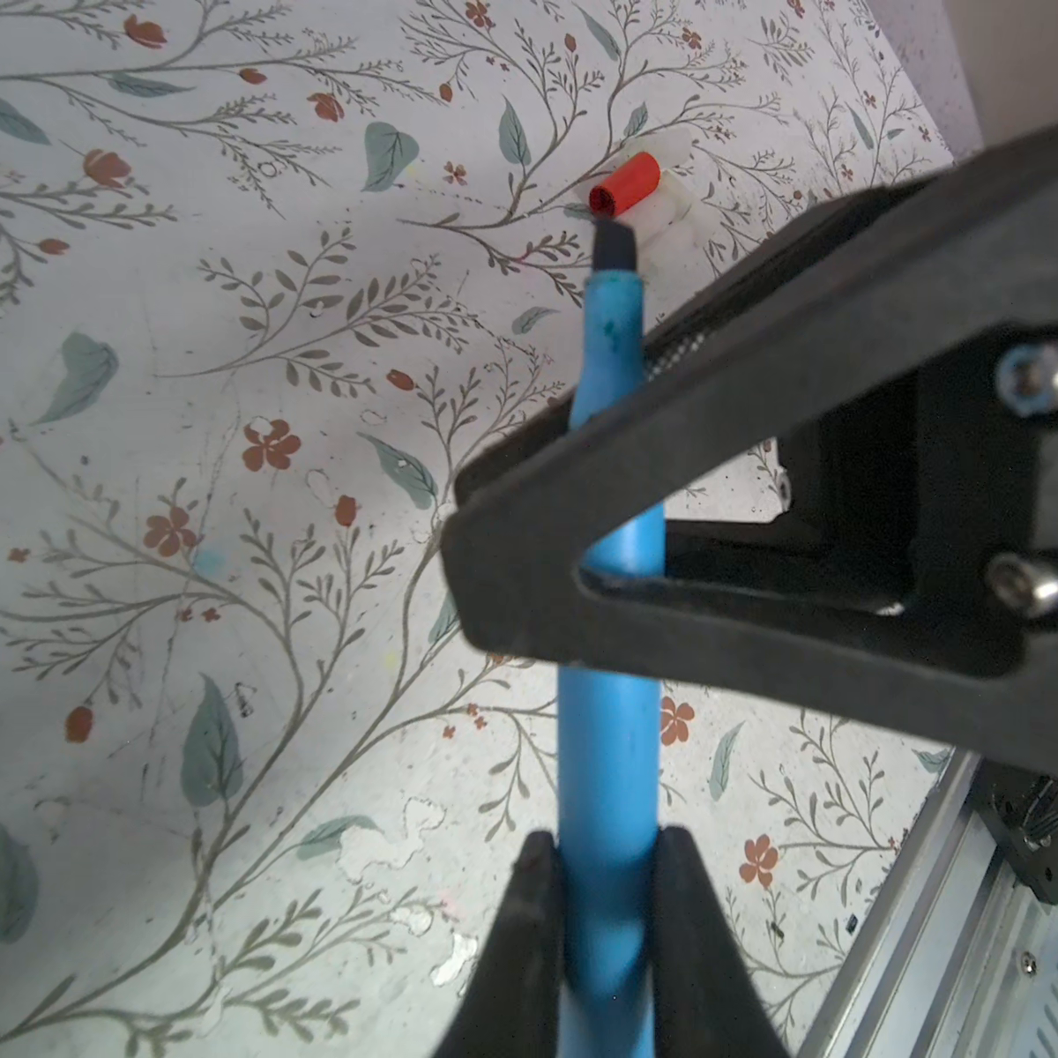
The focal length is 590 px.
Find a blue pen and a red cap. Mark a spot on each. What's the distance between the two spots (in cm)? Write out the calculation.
Blue pen: at (607, 703), depth ≈ 8.2 cm
Red cap: at (637, 178), depth ≈ 27.5 cm
Offset in the image plane ≈ 17.3 cm
Depth offset = 27.5 - 8.2 = 19.3 cm
Total distance = √(offset in the image plane² + depth offset²) = √(17.3² + 19.3²) = 25.9 cm
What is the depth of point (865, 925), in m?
0.26
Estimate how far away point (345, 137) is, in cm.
22.6
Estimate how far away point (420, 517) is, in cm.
20.5
